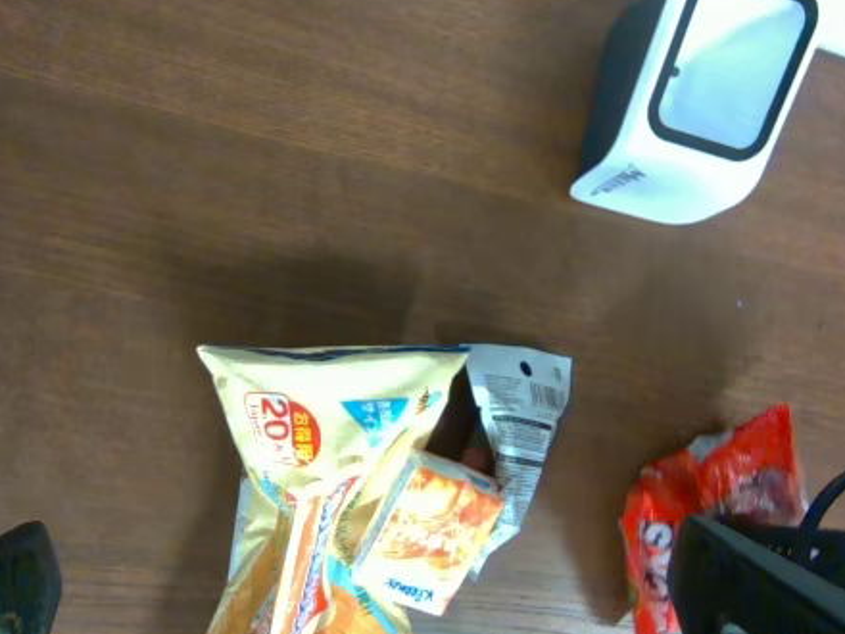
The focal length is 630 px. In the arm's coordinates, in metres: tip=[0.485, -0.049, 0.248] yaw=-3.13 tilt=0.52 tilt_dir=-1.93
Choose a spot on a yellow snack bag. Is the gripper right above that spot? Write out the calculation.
Yellow snack bag: pixel (331, 410)
Spot straight below the gripper: (279, 420)
Gap right in the picture ~ 0.024 m
Gap up in the picture ~ 0.004 m
Picture right, in the arm's axes = (cos(yaw), sin(yaw)) = (cos(-3.13), sin(-3.13)) = (-1.000, -0.012)
Picture up, in the arm's axes = (-sin(yaw), cos(yaw)) = (0.012, -1.000)
Move = gap right * picture right + gap up * picture up = 0.024 * (-1.000, -0.012) + 0.004 * (0.012, -1.000) = (-0.024, -0.004) m
Goal = tip + move = (0.485, -0.049) + (-0.024, -0.004) = (0.461, -0.053) m
Length of the move = sqrt((-0.024)**2 + (-0.004)**2) = 0.024 m
Lined up (within 0.02 m)? 0.024 >= 0.02, so no
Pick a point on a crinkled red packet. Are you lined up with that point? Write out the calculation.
Crinkled red packet: pixel (726, 477)
Spot straight below the gripper: (279, 420)
Gap right in the picture ~ 0.259 m
Gap up in the picture ~ -0.039 m
Picture right, in the arm's axes = (cos(yaw), sin(yaw)) = (cos(-3.13), sin(-3.13)) = (-1.000, -0.012)
Picture up, in the arm's axes = (-sin(yaw), cos(yaw)) = (0.012, -1.000)
Move = gap right * picture right + gap up * picture up = 0.259 * (-1.000, -0.012) + (-0.039) * (0.012, -1.000) = (-0.259, 0.036) m
Goal = tip + move = (0.485, -0.049) + (-0.259, 0.036) = (0.226, -0.013) m
Length of the move = sqrt((-0.259)**2 + 0.036**2) = 0.261 m
Lined up (within 0.02 m)? 0.261 >= 0.02, so no
